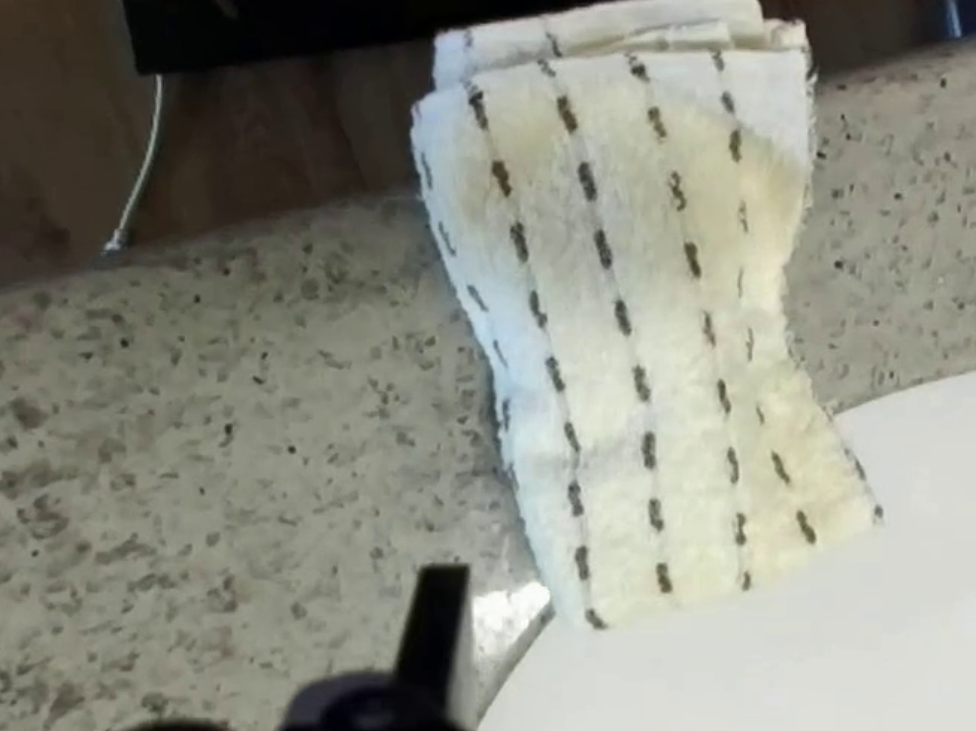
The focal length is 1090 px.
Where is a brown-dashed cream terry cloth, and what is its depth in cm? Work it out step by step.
Pixel: (617, 115)
Endpoints: (593, 8), (704, 601)
Size in pixels = sqrt((704 - 593)**2 + (601 - 8)**2) = 603 px
Real size ~ 15.9 cm
Distance = focal length * real size / size in pixels = 1090 * 15.9 / 603 = 28.7 cm
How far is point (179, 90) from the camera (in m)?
1.120
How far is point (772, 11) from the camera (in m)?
1.163
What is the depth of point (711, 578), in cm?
30.7
